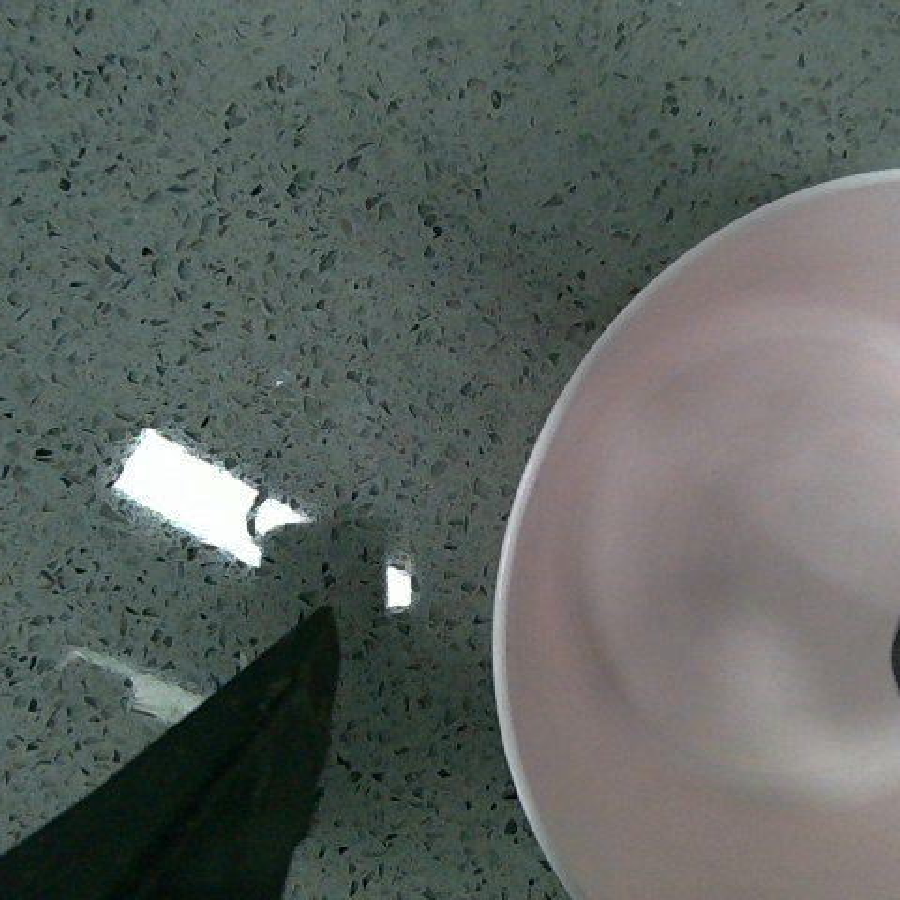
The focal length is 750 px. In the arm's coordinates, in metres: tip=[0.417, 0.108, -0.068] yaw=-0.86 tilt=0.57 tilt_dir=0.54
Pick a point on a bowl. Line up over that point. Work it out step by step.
Bowl: pixel (822, 525)
Going straight down, the gripper lands at: (568, 597)
Offset right in the image ≈ 0.048 m
Offset up in the image ≈ 0.013 m
Image right, in the arm's axes = (cos(yaw), sin(yaw)) = (cos(-0.86), sin(-0.86)) = (0.652, -0.758)
Image up, in the arm's axes = (-sin(yaw), cos(yaw)) = (0.758, 0.652)
Move = offset right × image right + offset up × image up = 0.048 × (0.652, -0.758) + 0.013 × (0.758, 0.652) = (0.041, -0.028) m
Target = tip + move = (0.417, 0.108) + (0.041, -0.028) = (0.458, 0.080) m
Distance to move = √(0.041² + (-0.028)²) = 0.050 m
Already lined up (within 0.02 m)? 0.050 ≥ 0.02, so no
